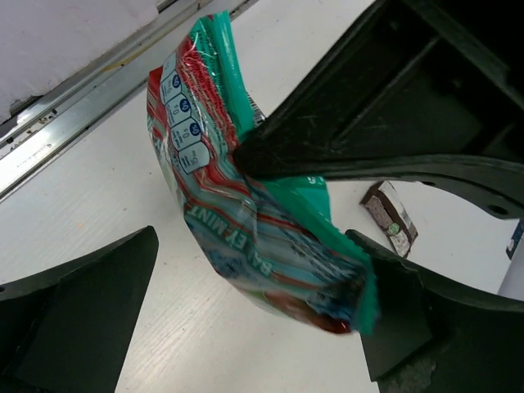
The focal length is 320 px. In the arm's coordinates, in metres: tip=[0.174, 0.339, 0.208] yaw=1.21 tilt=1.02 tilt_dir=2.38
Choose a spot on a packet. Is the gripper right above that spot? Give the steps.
Packet: pixel (268, 237)
Going straight down, the gripper lands at: (248, 237)
Error right in the image ≈ -0.013 m (as if seen from straight overhead; perspective puts the point's pixel right of the landing spot)
Error up in the image ≈ 0.005 m
Image right, in the arm's axes = (cos(yaw), sin(yaw)) = (cos(1.21), sin(1.21)) = (0.353, 0.936)
Image up, in the arm's axes = (-sin(yaw), cos(yaw)) = (-0.936, 0.353)
Move = error right · image right + error up · image up = -0.013 · (0.353, 0.936) + 0.005 · (-0.936, 0.353) = (-0.009, -0.010) m
Target = tip + move = (0.174, 0.339) + (-0.009, -0.010) = (0.165, 0.329) m
Distance to move = √((-0.009)² + (-0.010)²) = 0.013 m
Lined up (within 0.02 m)? 0.013 < 0.02, so yes
